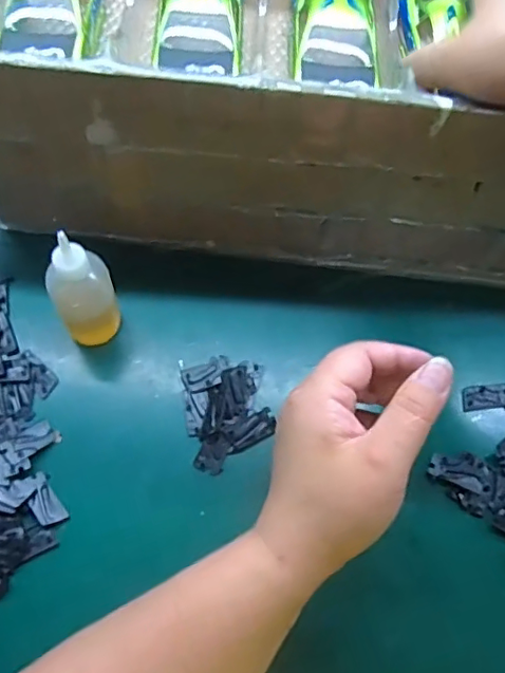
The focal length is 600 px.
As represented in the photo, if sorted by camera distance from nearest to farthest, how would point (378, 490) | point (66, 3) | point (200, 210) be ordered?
point (378, 490) < point (66, 3) < point (200, 210)

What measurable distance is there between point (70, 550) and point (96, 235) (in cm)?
21.9

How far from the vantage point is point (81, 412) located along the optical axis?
0.396 metres

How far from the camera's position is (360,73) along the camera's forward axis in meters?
0.348

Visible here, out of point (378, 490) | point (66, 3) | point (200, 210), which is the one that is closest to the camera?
point (378, 490)

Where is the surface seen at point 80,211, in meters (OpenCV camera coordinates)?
(-0.121, -0.088, 0.416)

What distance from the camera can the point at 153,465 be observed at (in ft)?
1.262

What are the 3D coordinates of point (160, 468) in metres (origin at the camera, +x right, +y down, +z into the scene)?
(-0.060, 0.085, 0.384)

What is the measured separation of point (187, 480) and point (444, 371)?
17.7 centimetres

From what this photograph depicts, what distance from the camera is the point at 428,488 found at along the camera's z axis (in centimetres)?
38.8

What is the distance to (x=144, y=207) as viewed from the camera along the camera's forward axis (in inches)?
16.38

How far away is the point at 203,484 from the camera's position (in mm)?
381

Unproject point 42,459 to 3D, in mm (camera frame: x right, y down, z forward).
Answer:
(-133, 78, 378)

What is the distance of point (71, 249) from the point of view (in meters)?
0.338

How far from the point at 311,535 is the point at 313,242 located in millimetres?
221

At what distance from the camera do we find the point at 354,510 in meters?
0.272

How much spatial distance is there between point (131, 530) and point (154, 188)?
0.222 metres

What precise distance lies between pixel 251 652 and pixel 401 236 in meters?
0.284

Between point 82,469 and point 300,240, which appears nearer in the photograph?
point 82,469

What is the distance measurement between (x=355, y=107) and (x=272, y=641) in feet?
0.905

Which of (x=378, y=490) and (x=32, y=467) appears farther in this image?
(x=32, y=467)

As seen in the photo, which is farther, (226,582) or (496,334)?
(496,334)

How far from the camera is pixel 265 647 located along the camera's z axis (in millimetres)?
295
